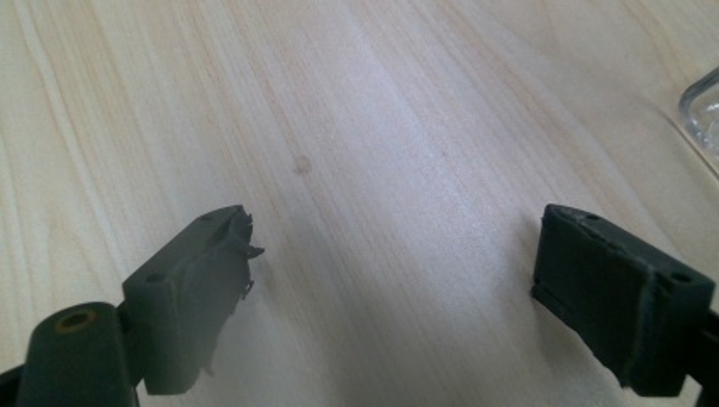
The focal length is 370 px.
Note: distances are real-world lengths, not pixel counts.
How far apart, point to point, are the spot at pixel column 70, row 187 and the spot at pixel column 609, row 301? About 15 centimeters
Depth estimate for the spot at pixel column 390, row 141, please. About 11 centimeters
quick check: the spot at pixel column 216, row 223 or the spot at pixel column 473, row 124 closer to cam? The spot at pixel column 216, row 223
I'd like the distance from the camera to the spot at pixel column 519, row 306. About 10 centimeters
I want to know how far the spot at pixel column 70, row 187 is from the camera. About 12 centimeters
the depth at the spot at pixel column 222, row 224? About 8 centimeters
